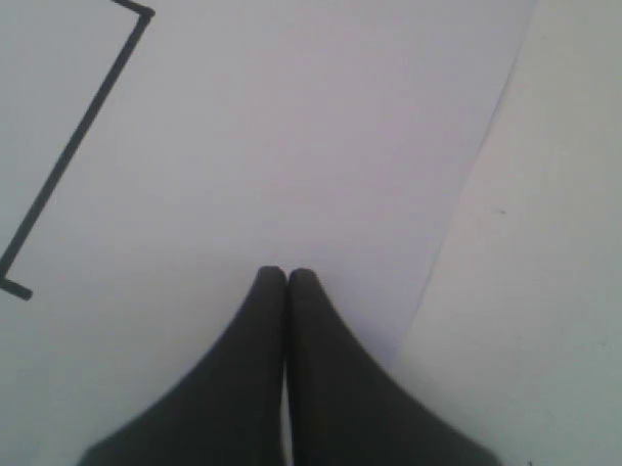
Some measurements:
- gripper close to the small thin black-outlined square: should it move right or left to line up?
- left
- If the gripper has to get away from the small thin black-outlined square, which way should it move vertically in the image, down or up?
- down
